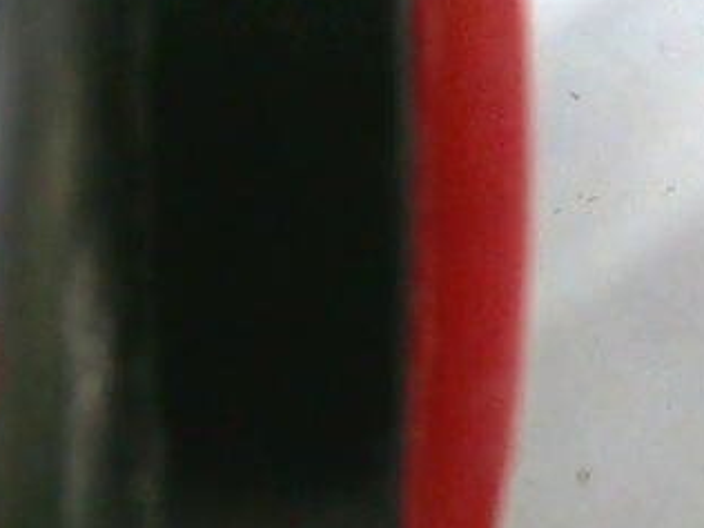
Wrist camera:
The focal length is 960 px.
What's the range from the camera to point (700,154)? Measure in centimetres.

42.9

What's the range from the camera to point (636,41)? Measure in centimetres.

46.2

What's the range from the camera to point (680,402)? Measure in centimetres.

36.0

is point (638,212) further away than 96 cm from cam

no

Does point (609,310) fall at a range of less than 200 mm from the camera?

no

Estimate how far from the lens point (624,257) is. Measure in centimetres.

39.2

